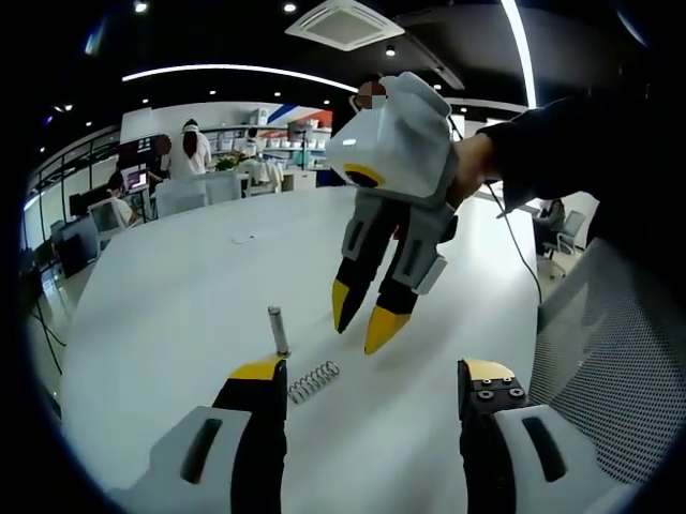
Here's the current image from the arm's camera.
Tell me the distance from the viewpoint to point 283,247. -> approximately 465 millimeters
Roughly how far is point 227,118 from point 208,244 in the actual scene? -> approximately 4214 millimeters
Is point 227,118 in front of point 420,205, as seen from the camera? Write 1 for yes and 0 for no. -> 0
Of point 411,402 and point 208,244, which lies nearer to the camera? -> point 411,402
How far back from the lens is point 218,146? -> approximately 3040 millimeters
